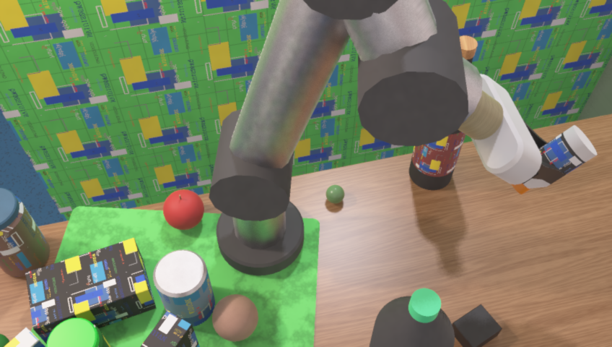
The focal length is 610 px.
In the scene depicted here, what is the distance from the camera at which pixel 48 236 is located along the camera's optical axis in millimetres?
1006

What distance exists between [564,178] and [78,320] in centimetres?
83.1

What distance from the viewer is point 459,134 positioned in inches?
37.54

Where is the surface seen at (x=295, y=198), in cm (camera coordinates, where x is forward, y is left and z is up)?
(105.5, 1.8, -4.3)

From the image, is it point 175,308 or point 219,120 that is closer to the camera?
point 175,308

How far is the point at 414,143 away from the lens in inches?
25.00

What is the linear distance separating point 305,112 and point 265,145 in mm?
72

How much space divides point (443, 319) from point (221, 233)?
43.4 cm

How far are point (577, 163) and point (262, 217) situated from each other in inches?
16.51

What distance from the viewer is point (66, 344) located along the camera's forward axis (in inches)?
31.41

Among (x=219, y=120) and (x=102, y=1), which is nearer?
(x=102, y=1)

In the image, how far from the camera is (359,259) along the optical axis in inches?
38.76

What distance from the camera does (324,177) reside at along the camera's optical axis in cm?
108.2

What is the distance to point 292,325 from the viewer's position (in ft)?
3.000

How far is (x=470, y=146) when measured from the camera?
1.127m

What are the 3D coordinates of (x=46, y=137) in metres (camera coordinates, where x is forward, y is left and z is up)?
(1.346, 0.573, 0.079)

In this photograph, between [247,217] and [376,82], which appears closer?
[376,82]
